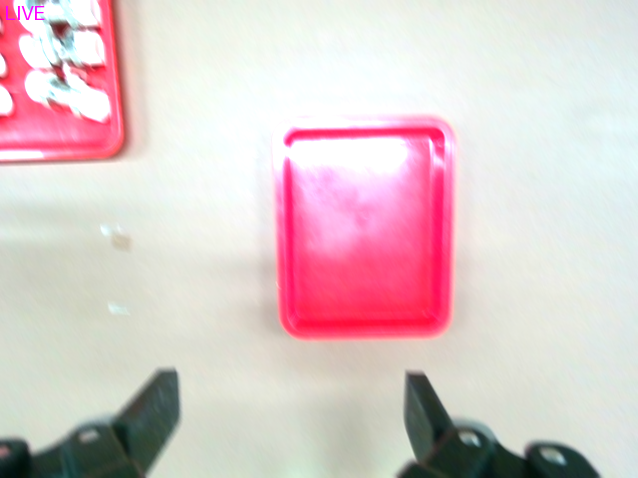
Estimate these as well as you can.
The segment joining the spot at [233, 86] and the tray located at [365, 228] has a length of 30 centimeters.
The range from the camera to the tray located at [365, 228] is 61 centimeters.
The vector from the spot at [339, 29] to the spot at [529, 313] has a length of 54 centimeters.
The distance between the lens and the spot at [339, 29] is 57 centimeters.
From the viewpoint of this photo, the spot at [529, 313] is 62 centimeters away.
